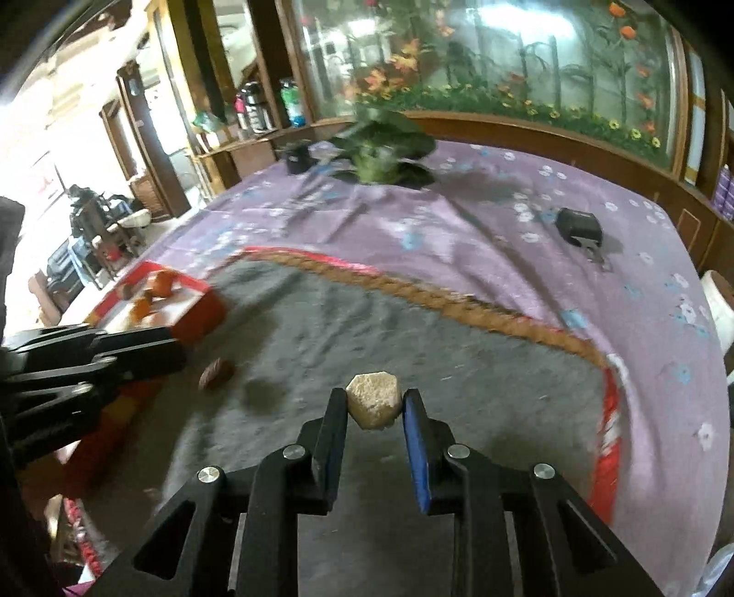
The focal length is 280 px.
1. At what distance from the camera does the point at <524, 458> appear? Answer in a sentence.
I'd estimate 125 mm.
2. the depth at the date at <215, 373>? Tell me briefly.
Looks like 193 mm.
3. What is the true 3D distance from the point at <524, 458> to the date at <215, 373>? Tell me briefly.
Best guess: 216 mm.
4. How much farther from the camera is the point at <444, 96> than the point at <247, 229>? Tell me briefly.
Roughly 539 mm.
